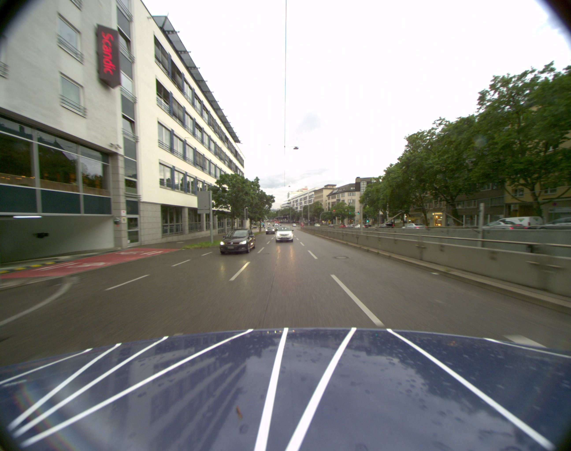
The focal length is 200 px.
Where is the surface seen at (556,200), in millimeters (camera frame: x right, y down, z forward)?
(34696, -3474, 25793)

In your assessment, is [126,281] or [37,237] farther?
[37,237]

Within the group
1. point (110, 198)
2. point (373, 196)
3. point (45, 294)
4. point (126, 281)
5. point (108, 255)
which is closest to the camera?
point (45, 294)

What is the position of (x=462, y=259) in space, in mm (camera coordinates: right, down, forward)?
(4944, 901, 5622)

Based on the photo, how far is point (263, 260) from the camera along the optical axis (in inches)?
392

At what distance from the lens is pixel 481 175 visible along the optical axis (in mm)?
24418

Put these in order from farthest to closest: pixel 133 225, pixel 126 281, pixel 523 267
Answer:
pixel 133 225 > pixel 126 281 > pixel 523 267

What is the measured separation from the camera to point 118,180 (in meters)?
13.1

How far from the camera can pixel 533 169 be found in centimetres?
1987

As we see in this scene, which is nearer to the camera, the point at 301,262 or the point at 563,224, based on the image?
the point at 301,262

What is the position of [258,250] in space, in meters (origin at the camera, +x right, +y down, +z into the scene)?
(-1.96, 1.56, 13.86)

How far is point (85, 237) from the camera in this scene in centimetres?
1345

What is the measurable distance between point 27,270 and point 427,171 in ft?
135

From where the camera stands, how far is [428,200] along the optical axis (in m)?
46.5

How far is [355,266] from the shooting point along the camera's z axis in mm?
8021

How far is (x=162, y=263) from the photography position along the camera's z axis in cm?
955

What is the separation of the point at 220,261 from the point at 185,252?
16.6 ft

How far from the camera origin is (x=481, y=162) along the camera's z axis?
80.2 feet

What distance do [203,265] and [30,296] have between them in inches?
189

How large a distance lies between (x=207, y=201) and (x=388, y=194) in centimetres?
4236

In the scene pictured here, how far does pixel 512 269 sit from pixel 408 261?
371cm

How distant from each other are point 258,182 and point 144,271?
91.1ft

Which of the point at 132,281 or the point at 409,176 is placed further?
the point at 409,176
